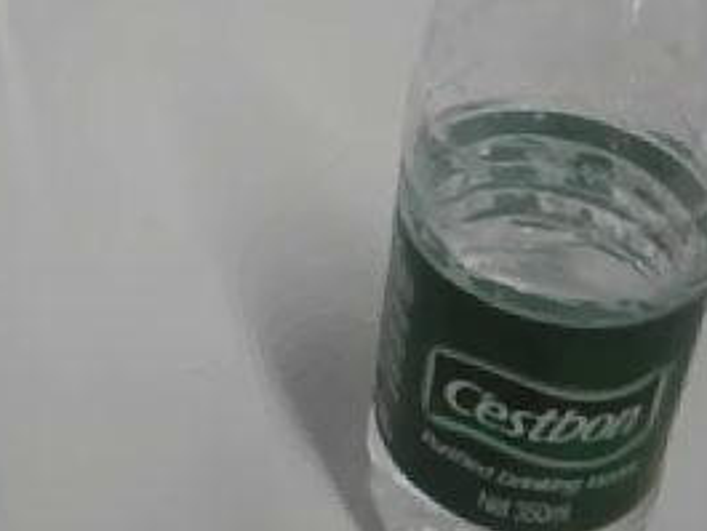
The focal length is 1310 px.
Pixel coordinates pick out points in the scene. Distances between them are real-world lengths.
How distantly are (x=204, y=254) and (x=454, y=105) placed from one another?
14.3 centimetres

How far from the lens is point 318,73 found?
42.0 centimetres

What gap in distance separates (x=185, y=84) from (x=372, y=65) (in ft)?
0.202

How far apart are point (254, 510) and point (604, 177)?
113 mm

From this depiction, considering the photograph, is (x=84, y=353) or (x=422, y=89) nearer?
(x=422, y=89)

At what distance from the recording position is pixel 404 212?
0.230 meters

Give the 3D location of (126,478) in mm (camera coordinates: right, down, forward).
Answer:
(-48, 45, 282)

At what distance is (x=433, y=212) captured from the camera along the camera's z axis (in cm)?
22.0

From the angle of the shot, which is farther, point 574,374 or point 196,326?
point 196,326

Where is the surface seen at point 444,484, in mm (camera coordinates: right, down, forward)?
(16, 39, 242)

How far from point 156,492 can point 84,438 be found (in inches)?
0.88

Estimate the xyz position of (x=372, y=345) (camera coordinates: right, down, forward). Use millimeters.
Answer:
(5, 19, 320)

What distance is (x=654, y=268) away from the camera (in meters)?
0.211

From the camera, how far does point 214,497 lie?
0.279 metres

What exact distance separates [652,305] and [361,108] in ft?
0.671

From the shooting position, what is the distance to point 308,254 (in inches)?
13.60

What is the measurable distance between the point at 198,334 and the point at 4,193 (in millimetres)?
80

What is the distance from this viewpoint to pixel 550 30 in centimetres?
20.4

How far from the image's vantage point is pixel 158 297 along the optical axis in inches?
12.95

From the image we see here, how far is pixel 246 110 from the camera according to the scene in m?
0.399
